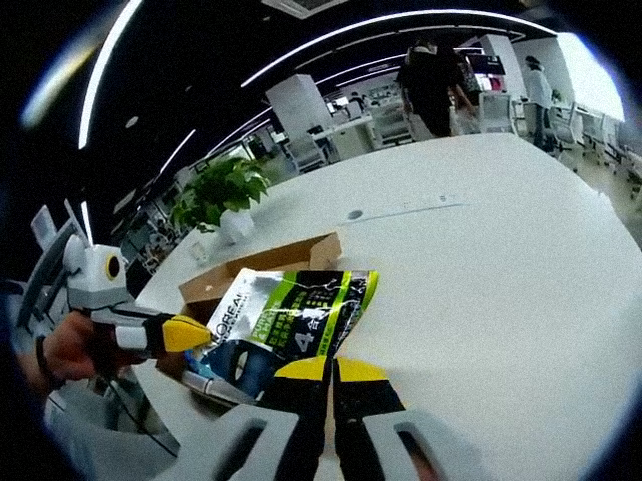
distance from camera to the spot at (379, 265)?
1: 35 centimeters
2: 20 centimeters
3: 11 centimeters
1

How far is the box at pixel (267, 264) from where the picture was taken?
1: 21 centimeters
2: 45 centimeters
2

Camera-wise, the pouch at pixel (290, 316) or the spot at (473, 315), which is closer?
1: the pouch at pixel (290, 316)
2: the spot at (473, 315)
1

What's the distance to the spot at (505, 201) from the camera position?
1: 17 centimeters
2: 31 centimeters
2

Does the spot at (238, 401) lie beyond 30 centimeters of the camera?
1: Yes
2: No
2

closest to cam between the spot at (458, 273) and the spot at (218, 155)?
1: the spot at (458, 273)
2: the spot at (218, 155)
1

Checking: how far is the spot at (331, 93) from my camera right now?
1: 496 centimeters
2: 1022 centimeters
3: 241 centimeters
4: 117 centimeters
1

